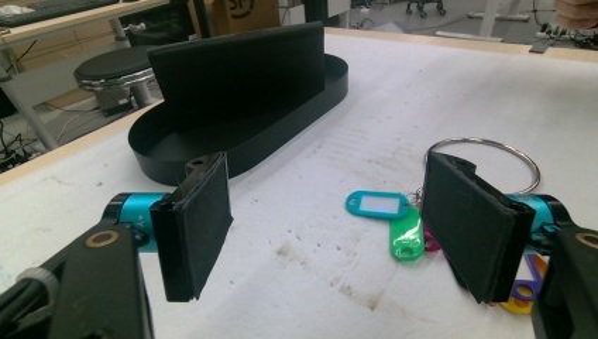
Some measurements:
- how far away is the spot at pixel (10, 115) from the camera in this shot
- The depth is 2.071 m.
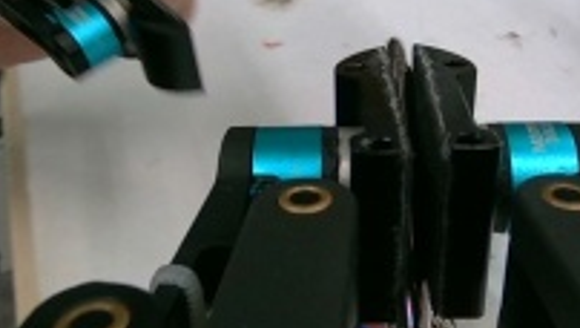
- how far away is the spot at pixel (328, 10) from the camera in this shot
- The depth is 0.380 m.
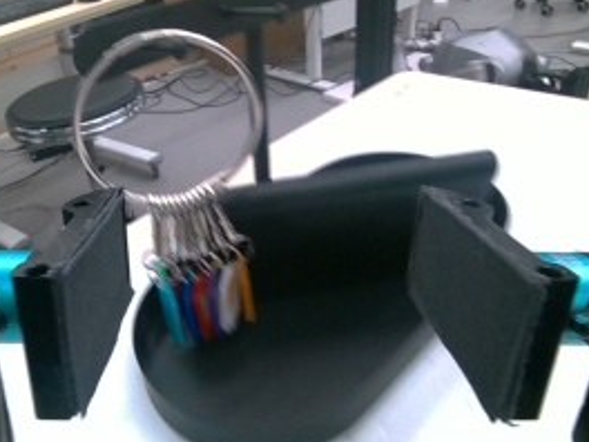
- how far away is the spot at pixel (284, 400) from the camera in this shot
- The depth is 0.274 m.
